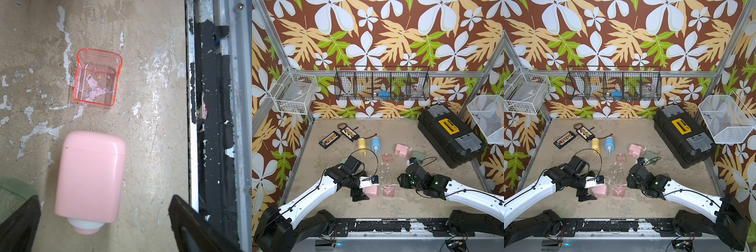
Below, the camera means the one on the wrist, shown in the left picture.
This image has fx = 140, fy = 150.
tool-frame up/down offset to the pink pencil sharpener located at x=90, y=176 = 0.5 cm up
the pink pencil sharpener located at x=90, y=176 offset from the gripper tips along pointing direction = 1.8 cm
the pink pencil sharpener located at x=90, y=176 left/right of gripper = left
